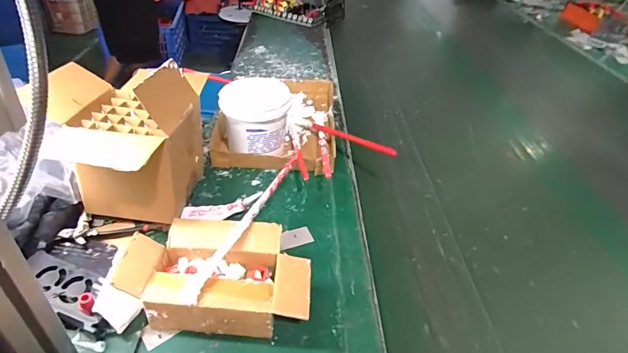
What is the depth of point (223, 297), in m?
0.435
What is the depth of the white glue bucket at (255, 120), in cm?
68.5
